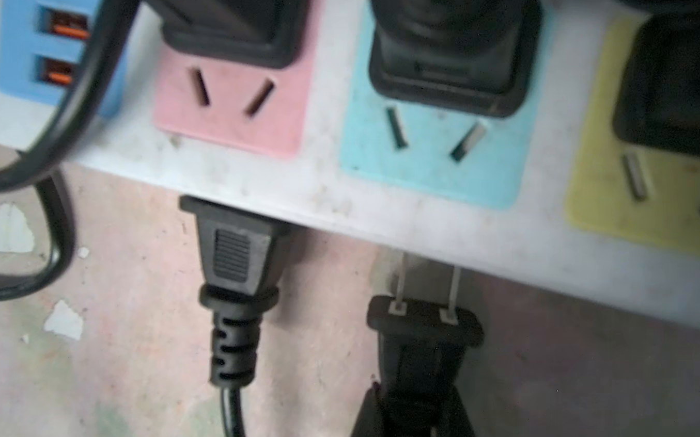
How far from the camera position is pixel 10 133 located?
0.309 ft

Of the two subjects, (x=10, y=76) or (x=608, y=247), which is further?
(x=10, y=76)

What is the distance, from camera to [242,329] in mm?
96

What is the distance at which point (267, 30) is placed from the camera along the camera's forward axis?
0.064 m

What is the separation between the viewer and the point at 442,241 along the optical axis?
65mm

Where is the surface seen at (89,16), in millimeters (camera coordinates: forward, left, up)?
(79, 53, 39)

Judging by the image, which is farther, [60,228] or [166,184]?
[60,228]

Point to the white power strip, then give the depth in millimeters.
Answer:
(330, 181), 70 millimeters

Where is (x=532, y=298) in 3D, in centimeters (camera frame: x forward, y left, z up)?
(8.8, -4.9, -2.0)

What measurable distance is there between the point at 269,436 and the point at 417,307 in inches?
2.62

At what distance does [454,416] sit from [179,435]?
0.324 ft

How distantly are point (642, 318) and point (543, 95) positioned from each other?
64mm

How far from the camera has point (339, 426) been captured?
110 millimetres

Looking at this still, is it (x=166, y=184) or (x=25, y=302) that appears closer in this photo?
(x=166, y=184)

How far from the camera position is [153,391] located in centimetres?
13.0

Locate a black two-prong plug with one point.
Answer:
[419,337]

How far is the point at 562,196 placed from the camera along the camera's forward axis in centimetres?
5.6

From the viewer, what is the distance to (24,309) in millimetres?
144

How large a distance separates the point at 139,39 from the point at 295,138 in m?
0.039
